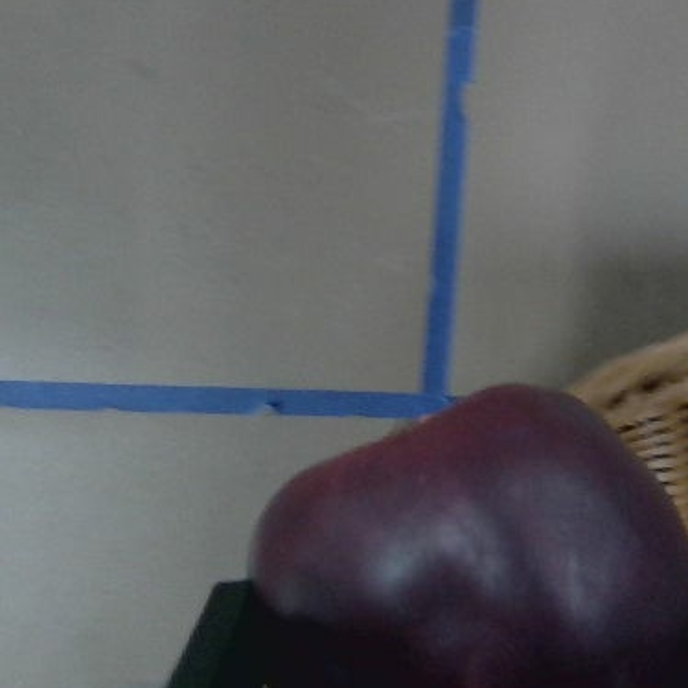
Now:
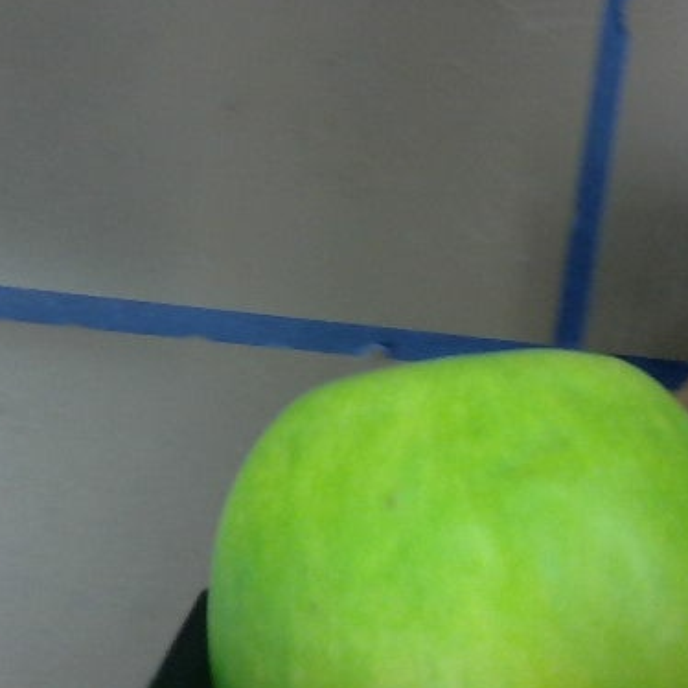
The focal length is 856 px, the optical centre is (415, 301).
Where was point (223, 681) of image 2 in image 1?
on the gripper
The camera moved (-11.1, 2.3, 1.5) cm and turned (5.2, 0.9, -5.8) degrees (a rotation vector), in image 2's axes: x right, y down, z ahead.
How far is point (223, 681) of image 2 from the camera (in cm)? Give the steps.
Same point in image 1: it moves with the camera, so can't triangulate
Depth by eye: about 13.1 cm
